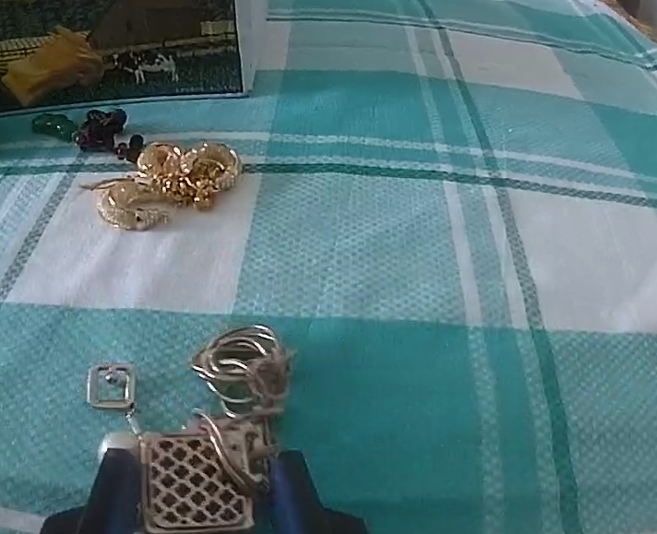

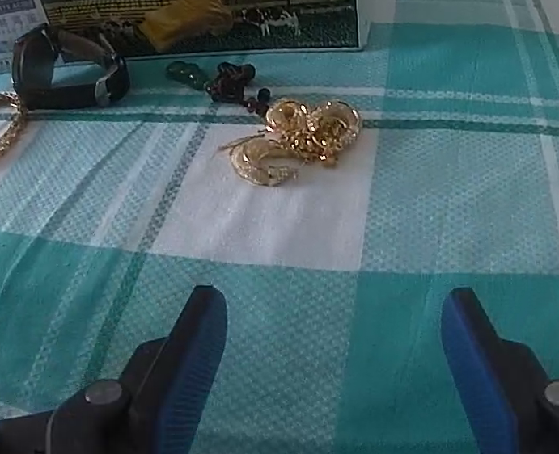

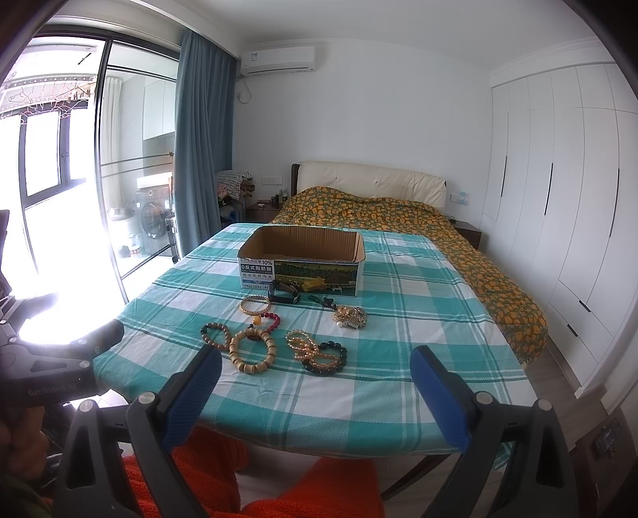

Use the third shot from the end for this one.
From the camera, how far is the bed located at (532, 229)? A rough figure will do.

The camera is 8 inches from the bed located at (532, 229).

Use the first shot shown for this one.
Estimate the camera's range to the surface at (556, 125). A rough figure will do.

Roughly 11 inches.

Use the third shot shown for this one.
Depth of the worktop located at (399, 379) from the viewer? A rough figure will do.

13 inches or so.

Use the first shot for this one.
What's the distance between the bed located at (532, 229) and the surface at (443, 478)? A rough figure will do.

They're about 4 inches apart.

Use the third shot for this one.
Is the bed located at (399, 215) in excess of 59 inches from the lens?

yes

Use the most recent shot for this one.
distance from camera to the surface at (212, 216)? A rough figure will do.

Close to 82 inches.

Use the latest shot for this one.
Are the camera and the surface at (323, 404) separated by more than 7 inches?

yes

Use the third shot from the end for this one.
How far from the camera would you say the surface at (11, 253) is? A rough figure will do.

It's about 7 inches away.

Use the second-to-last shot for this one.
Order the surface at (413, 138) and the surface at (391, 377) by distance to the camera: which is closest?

The nearer one is the surface at (391, 377).

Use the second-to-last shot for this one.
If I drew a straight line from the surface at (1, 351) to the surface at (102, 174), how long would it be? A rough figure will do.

About 4 inches, straight-line.

